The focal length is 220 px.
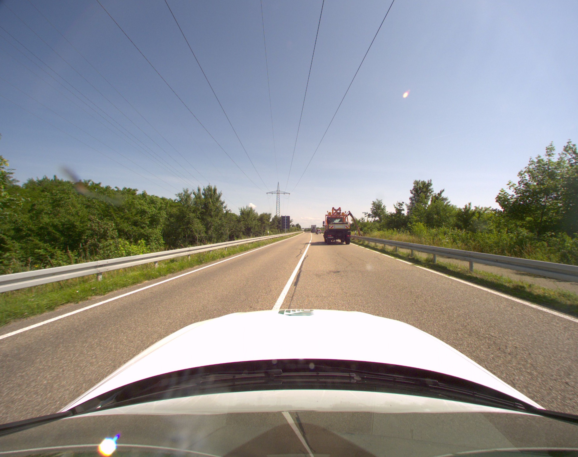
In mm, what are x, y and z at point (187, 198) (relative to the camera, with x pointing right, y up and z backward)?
(-11595, 3098, -23704)

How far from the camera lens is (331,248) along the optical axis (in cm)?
1668

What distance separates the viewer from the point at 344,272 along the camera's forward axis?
755 cm

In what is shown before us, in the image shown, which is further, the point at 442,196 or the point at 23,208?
the point at 442,196

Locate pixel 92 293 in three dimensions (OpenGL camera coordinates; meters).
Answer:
(-4.69, -1.52, -5.05)

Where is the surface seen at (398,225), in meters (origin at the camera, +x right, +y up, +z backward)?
(17.44, 0.21, -35.86)

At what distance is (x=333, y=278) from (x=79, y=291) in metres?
6.32

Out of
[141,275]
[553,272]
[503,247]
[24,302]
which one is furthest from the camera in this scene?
[503,247]

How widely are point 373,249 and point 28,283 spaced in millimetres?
15533

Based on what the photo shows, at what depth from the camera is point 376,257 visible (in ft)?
36.4

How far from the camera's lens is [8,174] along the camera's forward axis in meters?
6.85

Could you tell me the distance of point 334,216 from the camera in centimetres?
2342

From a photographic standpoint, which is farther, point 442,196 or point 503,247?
point 442,196

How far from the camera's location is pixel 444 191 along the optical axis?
35810 mm

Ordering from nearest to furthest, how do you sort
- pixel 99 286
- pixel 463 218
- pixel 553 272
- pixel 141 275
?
pixel 553 272 → pixel 99 286 → pixel 141 275 → pixel 463 218

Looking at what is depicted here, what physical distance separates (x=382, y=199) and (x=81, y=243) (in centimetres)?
3870

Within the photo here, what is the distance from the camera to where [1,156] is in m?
6.78

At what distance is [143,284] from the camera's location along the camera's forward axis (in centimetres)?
619

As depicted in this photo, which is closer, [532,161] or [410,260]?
[410,260]

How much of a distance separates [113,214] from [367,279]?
16224 mm

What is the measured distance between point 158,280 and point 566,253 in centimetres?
1420

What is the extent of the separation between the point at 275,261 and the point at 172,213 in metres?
20.1

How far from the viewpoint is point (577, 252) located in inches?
286
